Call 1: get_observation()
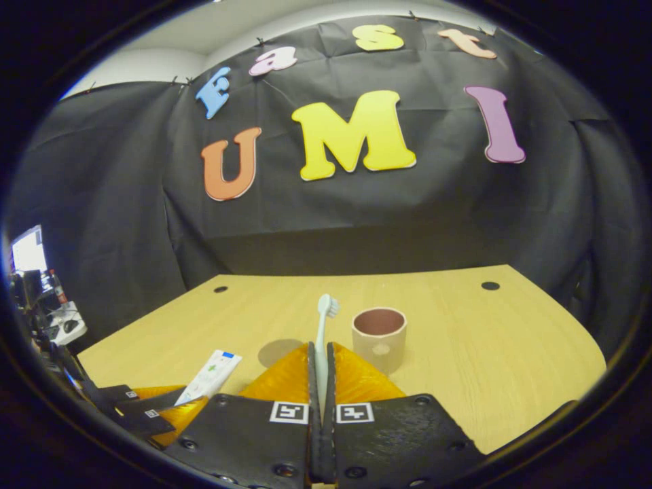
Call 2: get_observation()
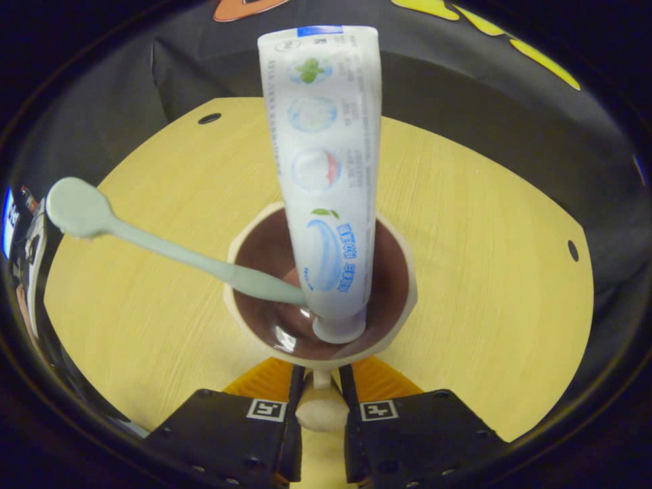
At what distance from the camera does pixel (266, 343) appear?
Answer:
8.6 centimetres
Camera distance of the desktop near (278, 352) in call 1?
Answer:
34.7 centimetres
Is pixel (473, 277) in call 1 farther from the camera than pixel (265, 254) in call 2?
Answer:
yes
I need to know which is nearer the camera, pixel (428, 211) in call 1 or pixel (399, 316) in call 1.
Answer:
pixel (399, 316) in call 1
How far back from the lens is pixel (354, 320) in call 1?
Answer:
27.9 centimetres
